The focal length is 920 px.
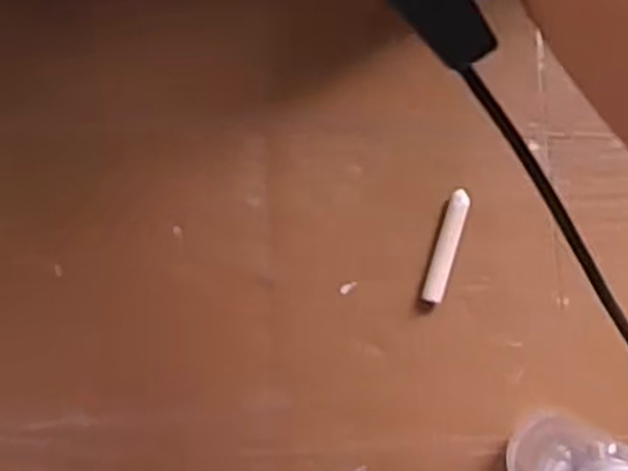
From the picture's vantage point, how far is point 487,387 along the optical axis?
580 mm

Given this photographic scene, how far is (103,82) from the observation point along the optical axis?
61.1 centimetres

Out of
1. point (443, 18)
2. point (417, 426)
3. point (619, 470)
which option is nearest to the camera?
point (443, 18)

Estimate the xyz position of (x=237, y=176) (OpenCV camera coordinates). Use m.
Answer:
(-0.050, -0.040, 0.607)

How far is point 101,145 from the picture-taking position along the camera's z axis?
2.008 feet

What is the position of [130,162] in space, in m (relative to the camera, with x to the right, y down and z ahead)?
(-0.120, -0.049, 0.610)

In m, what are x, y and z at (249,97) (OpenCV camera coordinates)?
(-0.043, -0.092, 0.608)

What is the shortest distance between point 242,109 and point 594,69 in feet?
1.203

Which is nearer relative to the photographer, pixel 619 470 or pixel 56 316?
pixel 619 470

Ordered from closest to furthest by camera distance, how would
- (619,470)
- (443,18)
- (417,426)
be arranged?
(443,18) < (619,470) < (417,426)

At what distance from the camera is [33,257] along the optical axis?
611 mm

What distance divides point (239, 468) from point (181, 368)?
71 millimetres

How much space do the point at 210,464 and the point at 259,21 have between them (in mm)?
283

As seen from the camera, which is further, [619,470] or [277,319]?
[277,319]

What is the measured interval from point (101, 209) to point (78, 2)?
0.456 feet

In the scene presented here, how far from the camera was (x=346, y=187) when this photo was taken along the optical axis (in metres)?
0.599

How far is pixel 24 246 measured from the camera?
0.612 metres

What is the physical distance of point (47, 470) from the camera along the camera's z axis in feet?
1.951

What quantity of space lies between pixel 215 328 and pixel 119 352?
0.202 ft

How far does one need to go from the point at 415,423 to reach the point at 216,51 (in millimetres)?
271

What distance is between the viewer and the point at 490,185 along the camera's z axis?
579mm

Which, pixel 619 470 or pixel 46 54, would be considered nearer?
pixel 619 470

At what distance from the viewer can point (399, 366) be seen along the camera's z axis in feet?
1.907
